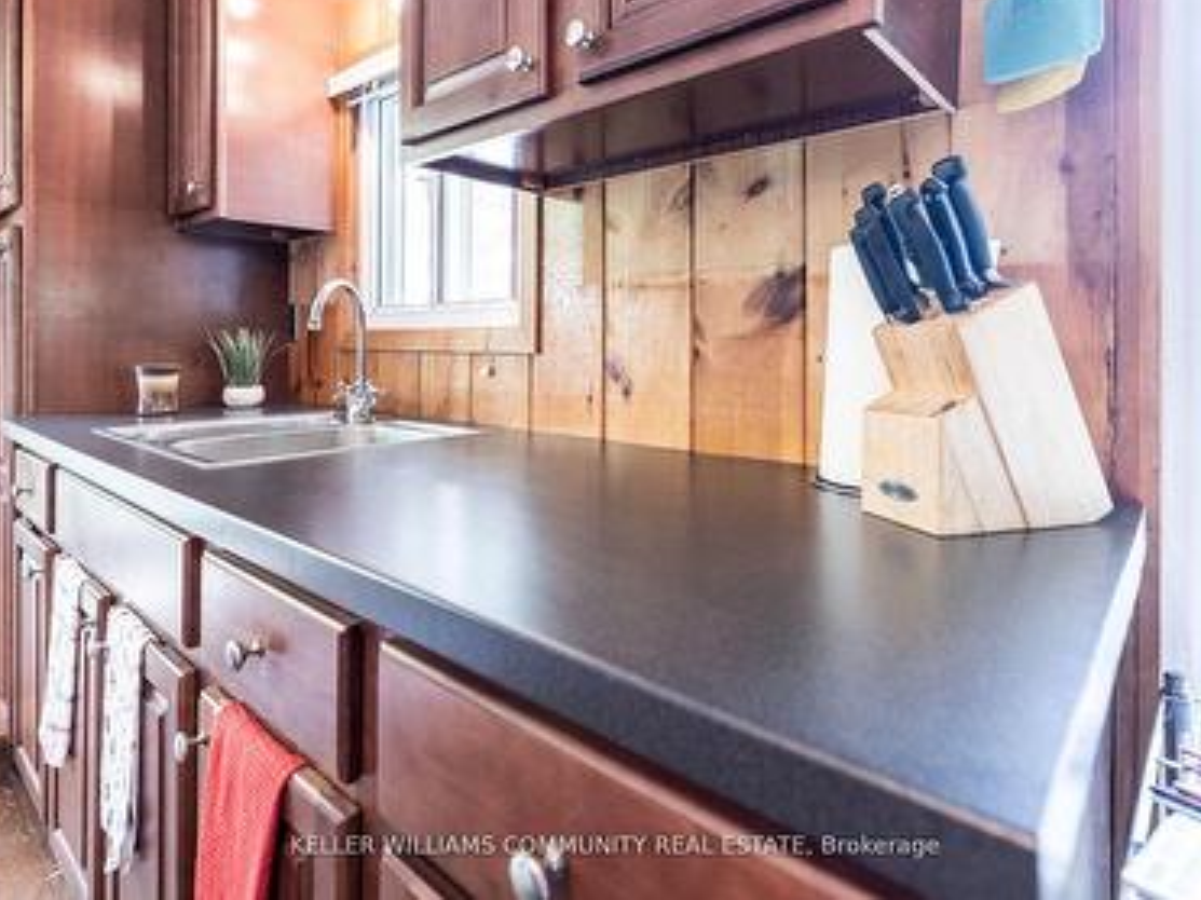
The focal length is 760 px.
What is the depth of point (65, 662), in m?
1.262
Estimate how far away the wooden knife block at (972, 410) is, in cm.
67.2
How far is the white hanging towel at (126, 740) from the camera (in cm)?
101.0
